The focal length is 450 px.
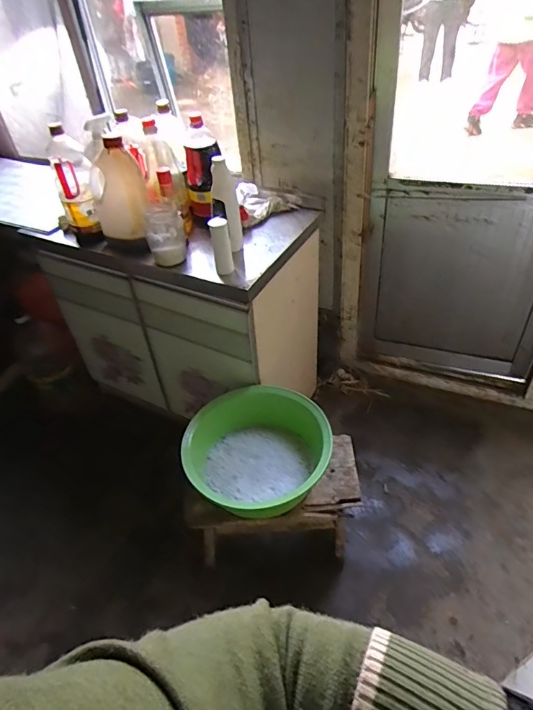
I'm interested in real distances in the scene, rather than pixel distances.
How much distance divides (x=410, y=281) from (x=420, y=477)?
661 millimetres

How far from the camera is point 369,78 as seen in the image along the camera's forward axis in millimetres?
1128

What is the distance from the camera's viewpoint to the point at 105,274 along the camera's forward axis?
132.4 centimetres

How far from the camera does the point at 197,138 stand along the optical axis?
1.179m

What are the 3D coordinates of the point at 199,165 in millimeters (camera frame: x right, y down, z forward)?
(-177, -498, 1184)

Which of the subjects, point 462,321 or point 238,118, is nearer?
point 238,118

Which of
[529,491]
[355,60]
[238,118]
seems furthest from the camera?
[529,491]

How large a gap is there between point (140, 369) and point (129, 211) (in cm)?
52.8

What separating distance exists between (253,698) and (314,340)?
1.378m

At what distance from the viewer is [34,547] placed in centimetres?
147.8

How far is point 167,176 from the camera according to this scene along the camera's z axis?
3.568 ft

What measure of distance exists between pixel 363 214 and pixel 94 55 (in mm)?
942

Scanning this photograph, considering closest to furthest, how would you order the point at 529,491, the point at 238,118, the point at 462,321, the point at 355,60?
1. the point at 355,60
2. the point at 238,118
3. the point at 529,491
4. the point at 462,321

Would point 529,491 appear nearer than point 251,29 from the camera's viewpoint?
No

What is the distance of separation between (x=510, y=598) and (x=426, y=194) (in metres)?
1.144

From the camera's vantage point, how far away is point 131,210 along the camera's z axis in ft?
3.784

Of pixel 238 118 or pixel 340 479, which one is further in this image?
pixel 238 118

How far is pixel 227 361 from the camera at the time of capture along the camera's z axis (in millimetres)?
1358

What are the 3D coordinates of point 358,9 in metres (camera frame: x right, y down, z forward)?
(0.210, -0.790, 1.031)

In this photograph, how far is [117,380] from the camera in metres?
1.791

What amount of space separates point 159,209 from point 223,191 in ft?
0.559

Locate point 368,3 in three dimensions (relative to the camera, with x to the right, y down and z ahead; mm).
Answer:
(232, -802, 1027)

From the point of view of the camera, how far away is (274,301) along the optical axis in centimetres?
124.0
